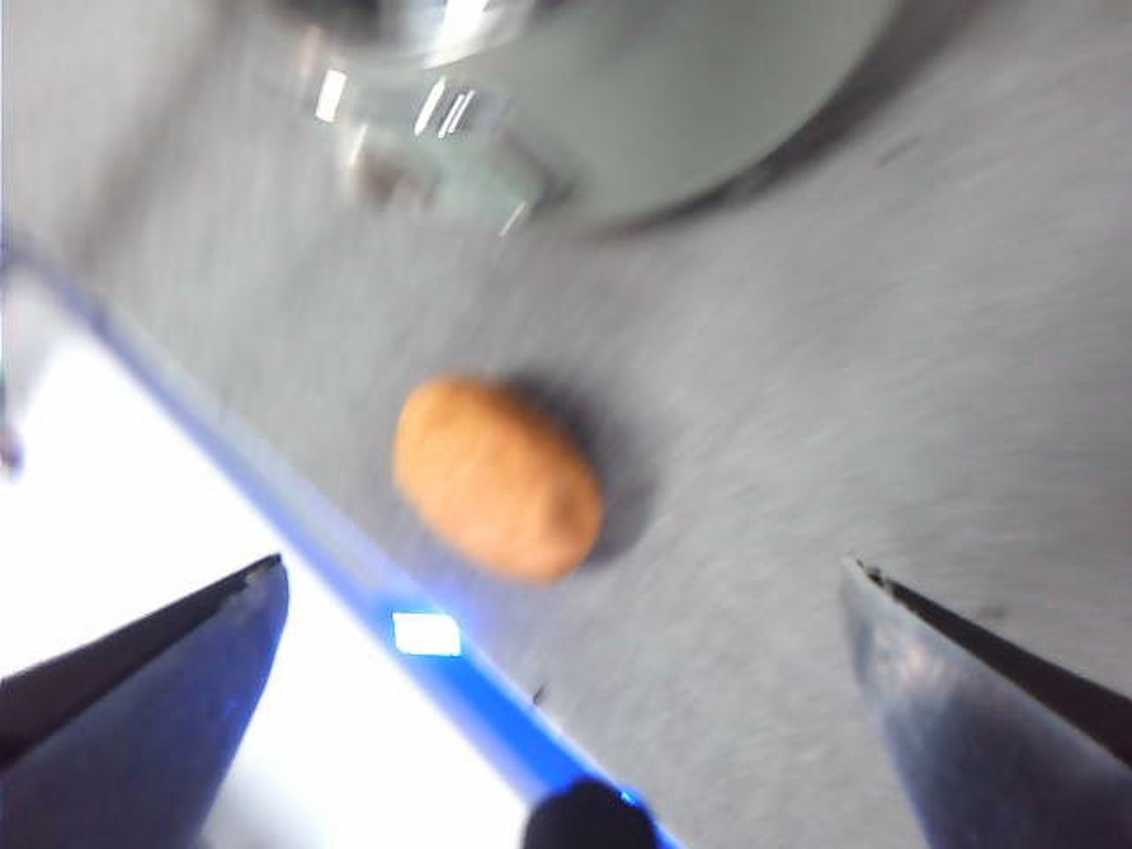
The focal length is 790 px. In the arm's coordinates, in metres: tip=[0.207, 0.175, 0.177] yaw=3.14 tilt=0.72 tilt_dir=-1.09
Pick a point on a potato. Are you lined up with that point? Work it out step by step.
Potato: pixel (492, 476)
Going straight down, the gripper lands at: (753, 605)
Offset right in the picture ~ -0.083 m
Offset up in the picture ~ 0.044 m
Picture right, in the arm's axes = (cos(yaw), sin(yaw)) = (cos(3.14), sin(3.14)) = (-1.000, 0.002)
Picture up, in the arm's axes = (-sin(yaw), cos(yaw)) = (-0.002, -1.000)
Move = offset right * picture right + offset up * picture up = -0.083 * (-1.000, 0.002) + 0.044 * (-0.002, -1.000) = (0.083, -0.044) m
Target = tip + move = (0.207, 0.175) + (0.083, -0.044) = (0.290, 0.131) m
Length of the move = sqrt(0.083**2 + (-0.044)**2) = 0.094 m
Lined up (within 0.02 m)? 0.094 >= 0.02, so no
